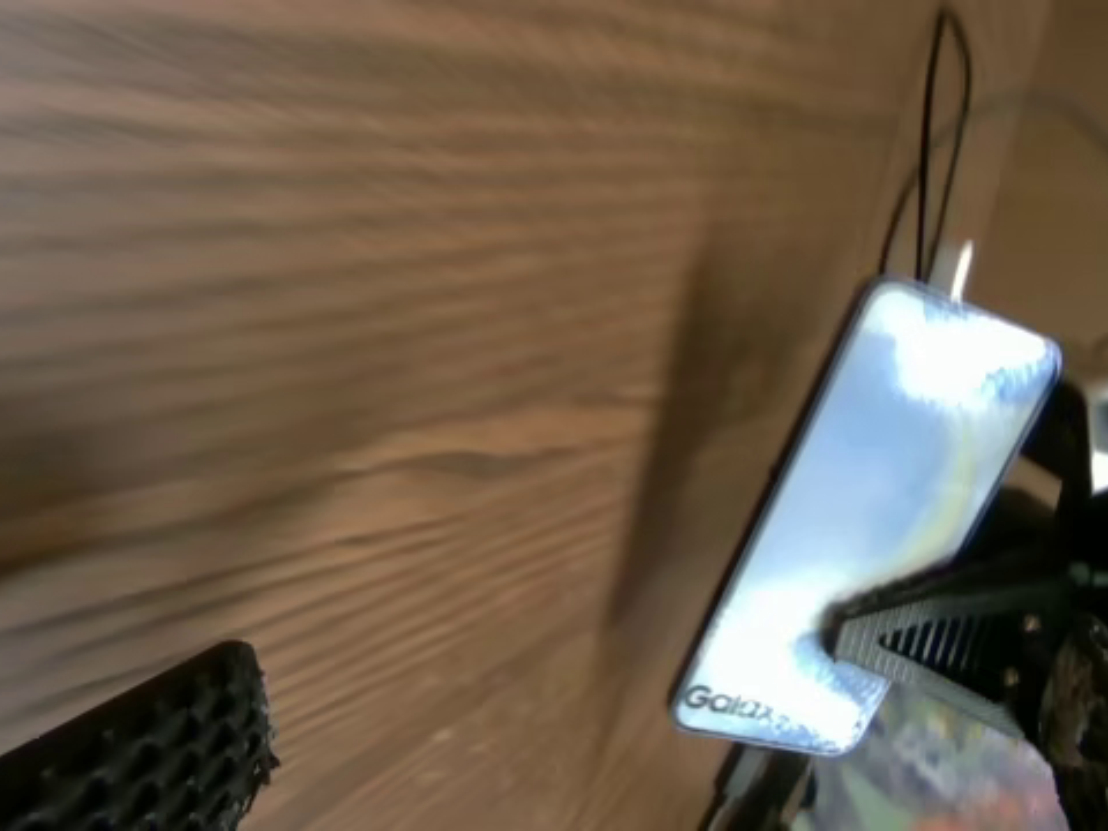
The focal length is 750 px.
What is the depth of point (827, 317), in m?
0.381
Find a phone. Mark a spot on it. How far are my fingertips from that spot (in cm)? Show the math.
Where the fingertips would meet: at (624, 684), depth ≈ 9.5 cm
Phone: at (936, 384), depth ≈ 22.3 cm
Ahead = object depth - fingertip depth = 22.3 - 9.5 = 12.8 cm
Right of the fingertips ≈ 9.2 cm
Down from the fingertips ≈ -4.4 cm
Straight-line distance = √(ahead² + right² + down²) = √(12.8² + 9.2² + (-4.4)²) = 16.4 cm
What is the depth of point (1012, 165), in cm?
88.1
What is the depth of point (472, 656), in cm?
18.9
